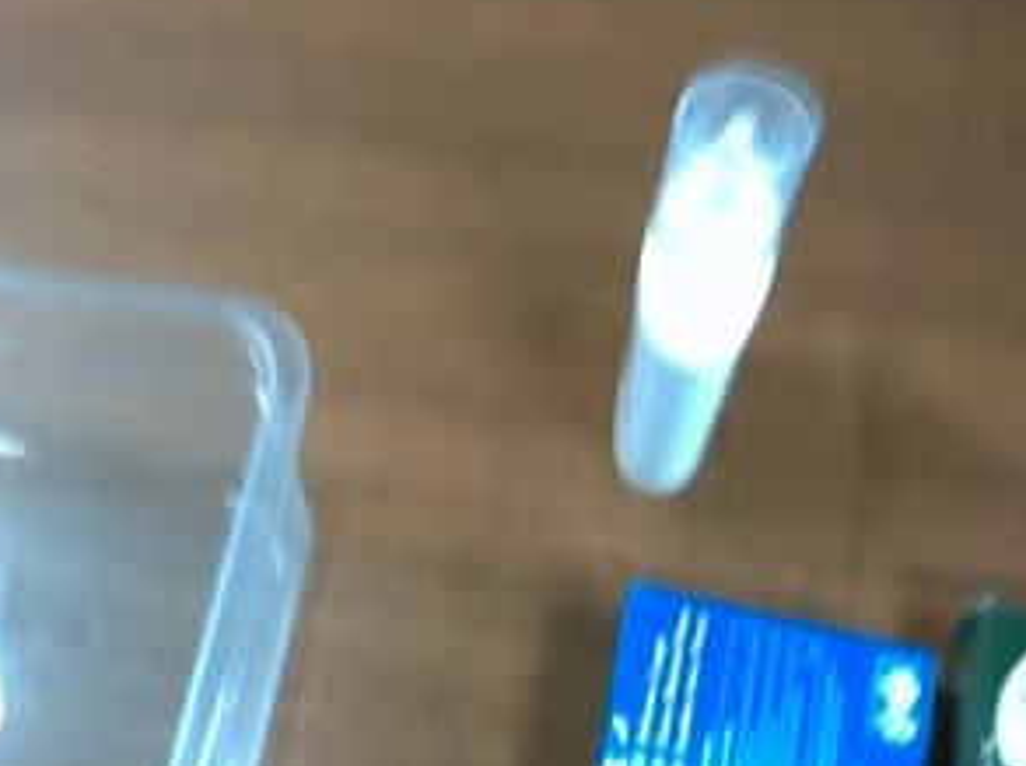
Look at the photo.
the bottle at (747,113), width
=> 2.9 centimeters.
